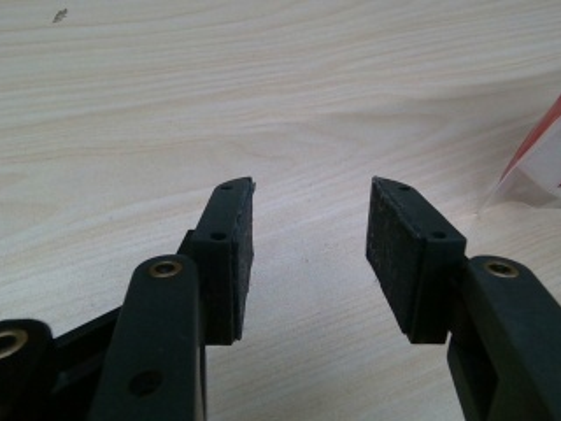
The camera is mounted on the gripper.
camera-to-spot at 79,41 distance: 8.5 inches.
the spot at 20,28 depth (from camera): 8.6 inches.
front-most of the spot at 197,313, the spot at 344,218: The spot at 197,313.
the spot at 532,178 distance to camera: 6.3 inches.
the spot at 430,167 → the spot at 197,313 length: 6.2 inches.
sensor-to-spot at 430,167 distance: 7.4 inches.
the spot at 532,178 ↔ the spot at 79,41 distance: 9.6 inches.
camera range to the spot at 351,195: 6.8 inches.
